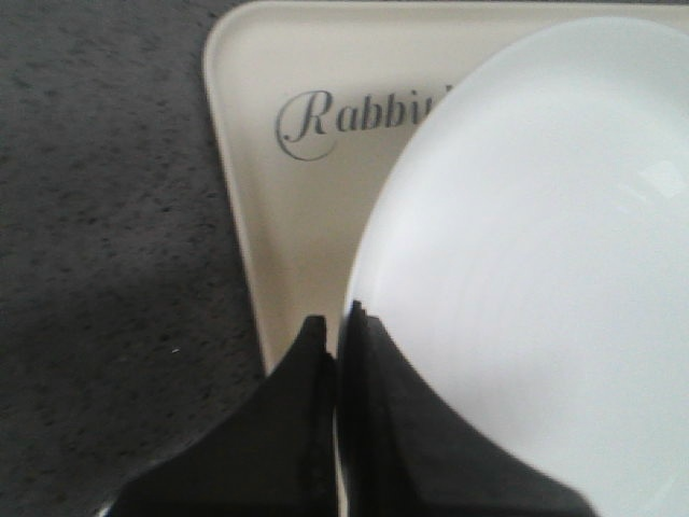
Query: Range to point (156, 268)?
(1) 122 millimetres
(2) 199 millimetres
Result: 2
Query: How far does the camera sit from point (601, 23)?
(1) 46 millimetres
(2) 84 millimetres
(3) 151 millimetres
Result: 3
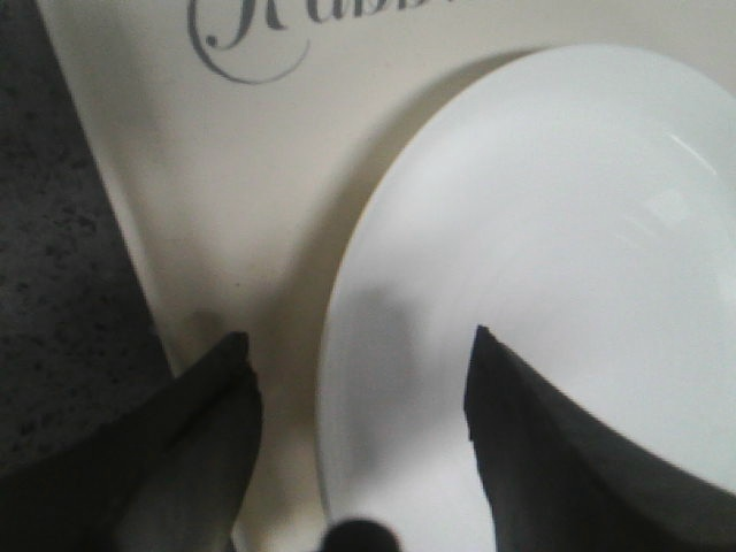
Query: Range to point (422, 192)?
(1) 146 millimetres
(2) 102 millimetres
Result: 1
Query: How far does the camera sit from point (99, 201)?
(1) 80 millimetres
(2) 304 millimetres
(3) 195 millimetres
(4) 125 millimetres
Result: 4
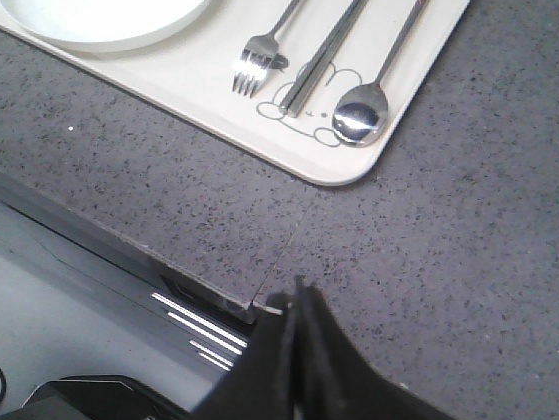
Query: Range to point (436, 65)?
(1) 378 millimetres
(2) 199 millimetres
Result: 1
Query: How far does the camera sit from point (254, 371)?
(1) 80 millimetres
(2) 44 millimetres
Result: 1
